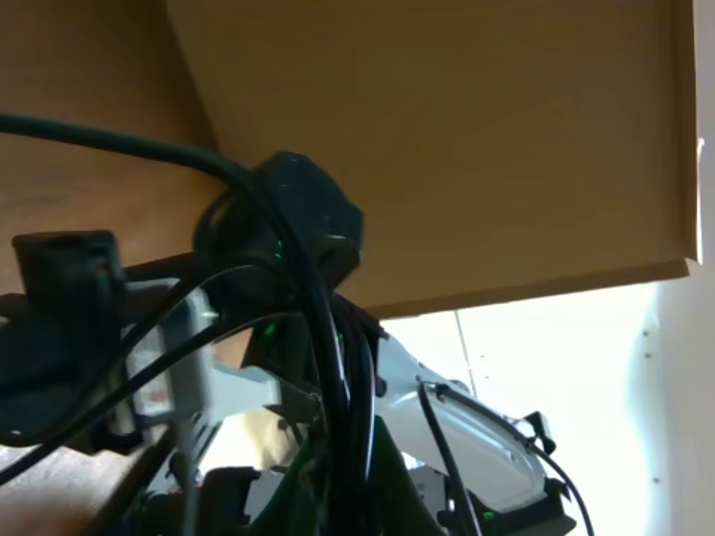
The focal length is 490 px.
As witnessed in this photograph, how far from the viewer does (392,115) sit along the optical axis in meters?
0.82

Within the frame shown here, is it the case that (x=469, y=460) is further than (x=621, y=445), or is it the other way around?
(x=621, y=445)

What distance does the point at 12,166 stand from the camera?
0.48 meters

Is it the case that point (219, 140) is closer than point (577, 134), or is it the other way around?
point (577, 134)

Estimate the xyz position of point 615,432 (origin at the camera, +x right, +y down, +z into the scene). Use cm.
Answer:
(160.7, 102.3, 298.1)

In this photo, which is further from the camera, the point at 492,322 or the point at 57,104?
the point at 492,322

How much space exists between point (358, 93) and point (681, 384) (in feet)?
9.38

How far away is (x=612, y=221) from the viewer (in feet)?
2.68

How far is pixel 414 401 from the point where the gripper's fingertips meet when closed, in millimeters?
244

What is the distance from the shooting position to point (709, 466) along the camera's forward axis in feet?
9.29

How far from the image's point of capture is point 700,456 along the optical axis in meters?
2.83

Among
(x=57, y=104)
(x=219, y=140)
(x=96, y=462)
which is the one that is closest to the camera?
(x=96, y=462)

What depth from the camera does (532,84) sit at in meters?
0.76

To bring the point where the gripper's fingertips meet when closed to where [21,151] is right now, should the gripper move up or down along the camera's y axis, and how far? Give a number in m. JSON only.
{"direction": "up", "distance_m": 0.155}

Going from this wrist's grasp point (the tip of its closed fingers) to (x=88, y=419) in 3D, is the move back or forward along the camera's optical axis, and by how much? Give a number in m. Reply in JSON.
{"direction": "forward", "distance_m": 0.095}

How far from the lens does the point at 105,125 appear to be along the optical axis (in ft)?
2.04

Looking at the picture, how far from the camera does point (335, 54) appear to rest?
2.649ft

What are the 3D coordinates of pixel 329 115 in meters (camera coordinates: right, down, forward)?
(-0.048, -0.267, 0.847)

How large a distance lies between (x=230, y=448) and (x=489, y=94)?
0.70 m

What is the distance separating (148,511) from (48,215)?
335 mm

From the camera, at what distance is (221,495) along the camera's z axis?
1.578 ft

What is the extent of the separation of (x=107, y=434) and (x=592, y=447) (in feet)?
11.26

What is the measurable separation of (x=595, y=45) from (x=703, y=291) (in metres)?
2.44

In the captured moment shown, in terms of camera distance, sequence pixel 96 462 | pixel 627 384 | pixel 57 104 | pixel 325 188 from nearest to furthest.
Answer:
pixel 325 188 < pixel 96 462 < pixel 57 104 < pixel 627 384

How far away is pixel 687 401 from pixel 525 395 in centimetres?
89.8

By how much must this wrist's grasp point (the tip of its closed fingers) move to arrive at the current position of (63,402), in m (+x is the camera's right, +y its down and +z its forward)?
(-0.113, 0.018, 0.091)

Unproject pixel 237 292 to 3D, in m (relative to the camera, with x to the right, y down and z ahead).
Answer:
(-0.063, 0.013, 0.254)
